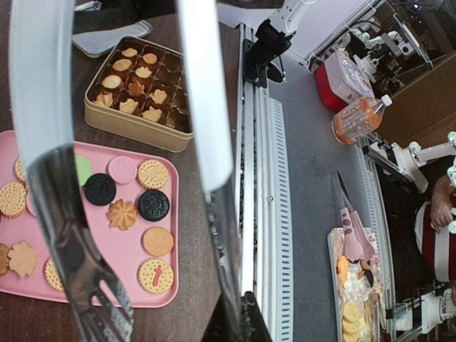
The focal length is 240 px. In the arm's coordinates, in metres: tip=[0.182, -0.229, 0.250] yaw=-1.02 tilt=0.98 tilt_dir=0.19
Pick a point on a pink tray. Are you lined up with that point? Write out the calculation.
Pink tray: pixel (121, 247)
Spot straight below the gripper: (152, 290)
Gap right in the image ≈ -0.047 m
Gap up in the image ≈ 0.052 m
Image right, in the arm's axes = (cos(yaw), sin(yaw)) = (cos(-1.02), sin(-1.02)) = (0.523, -0.852)
Image up, in the arm's axes = (-sin(yaw), cos(yaw)) = (0.852, 0.523)
Move = gap right × image right + gap up × image up = -0.047 × (0.523, -0.852) + 0.052 × (0.852, 0.523) = (0.020, 0.067) m
Goal = tip + move = (0.182, -0.229) + (0.020, 0.067) = (0.202, -0.162) m
Distance to move = √(0.020² + 0.067²) = 0.070 m
Lined up (within 0.02 m)? 0.070 ≥ 0.02, so no
